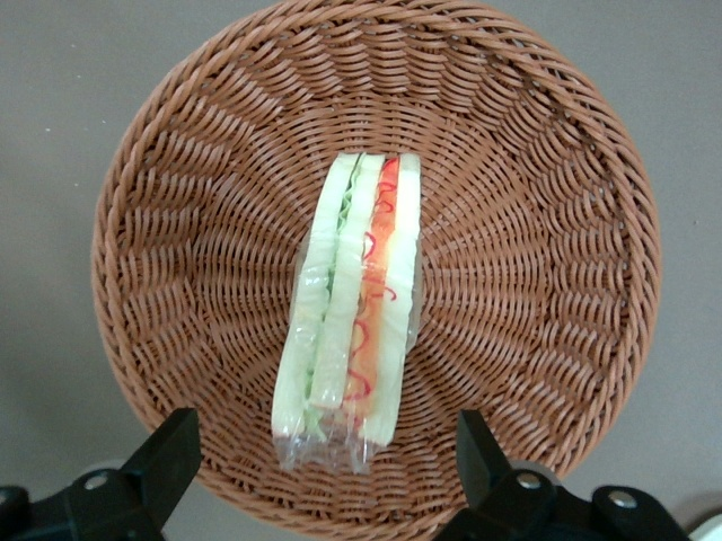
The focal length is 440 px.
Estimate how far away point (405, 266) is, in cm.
19.0
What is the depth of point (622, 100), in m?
0.26
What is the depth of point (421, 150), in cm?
25.2
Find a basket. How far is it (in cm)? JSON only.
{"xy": [539, 242], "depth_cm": 26.0}
